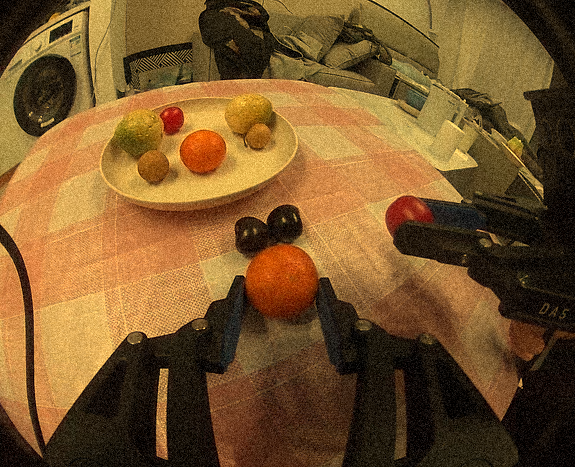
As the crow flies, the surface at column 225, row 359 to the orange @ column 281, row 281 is 5.1 centimetres.
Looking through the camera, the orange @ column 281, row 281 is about 10.9 centimetres away.
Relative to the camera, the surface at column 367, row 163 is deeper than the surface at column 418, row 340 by 22.2 centimetres.
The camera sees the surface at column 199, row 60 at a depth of 114.4 centimetres.
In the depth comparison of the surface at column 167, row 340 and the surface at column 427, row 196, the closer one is the surface at column 167, row 340.
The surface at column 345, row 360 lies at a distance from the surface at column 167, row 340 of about 6.8 centimetres.
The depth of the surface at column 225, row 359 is 6.6 centimetres.
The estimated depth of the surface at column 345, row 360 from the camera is 6.3 centimetres.
